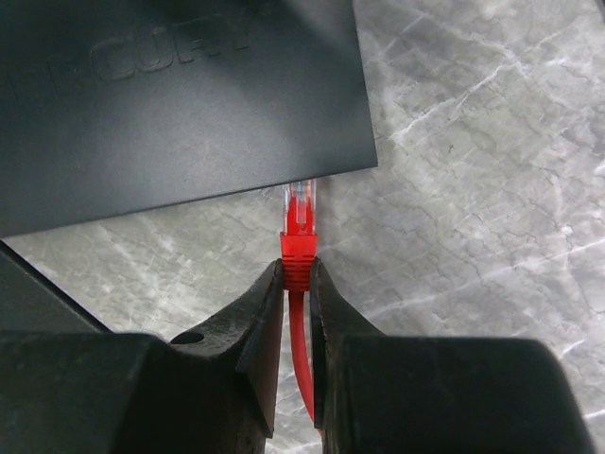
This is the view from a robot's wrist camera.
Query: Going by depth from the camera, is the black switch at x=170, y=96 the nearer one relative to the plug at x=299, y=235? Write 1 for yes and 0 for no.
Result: 1
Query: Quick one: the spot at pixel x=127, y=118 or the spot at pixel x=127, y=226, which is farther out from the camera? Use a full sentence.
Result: Of the spot at pixel x=127, y=226 and the spot at pixel x=127, y=118, the one with the larger depth is the spot at pixel x=127, y=226.
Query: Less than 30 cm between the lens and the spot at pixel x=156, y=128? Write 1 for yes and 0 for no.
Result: 1
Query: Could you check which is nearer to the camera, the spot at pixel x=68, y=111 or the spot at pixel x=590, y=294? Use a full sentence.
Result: Out of the spot at pixel x=68, y=111 and the spot at pixel x=590, y=294, closest to the camera is the spot at pixel x=68, y=111.
